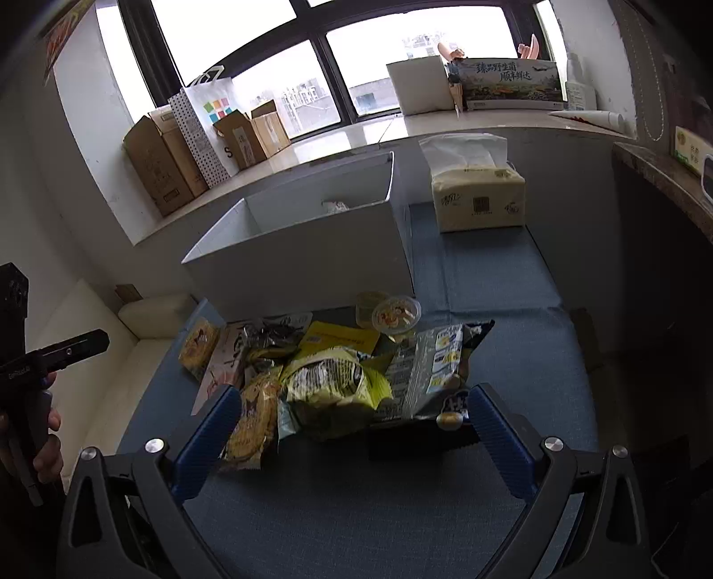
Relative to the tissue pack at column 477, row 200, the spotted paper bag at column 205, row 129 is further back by 13 inches.
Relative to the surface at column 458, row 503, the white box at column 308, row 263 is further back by 6 inches.
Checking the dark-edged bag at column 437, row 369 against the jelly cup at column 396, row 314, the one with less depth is the dark-edged bag.
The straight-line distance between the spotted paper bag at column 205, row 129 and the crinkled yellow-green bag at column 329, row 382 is 37 inches.
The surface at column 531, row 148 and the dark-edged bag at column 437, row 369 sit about 17 inches from each other.
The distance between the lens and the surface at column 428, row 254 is 14 inches.
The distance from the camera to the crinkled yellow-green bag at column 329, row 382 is 7 inches.
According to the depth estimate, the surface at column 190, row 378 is 13 inches from the camera.
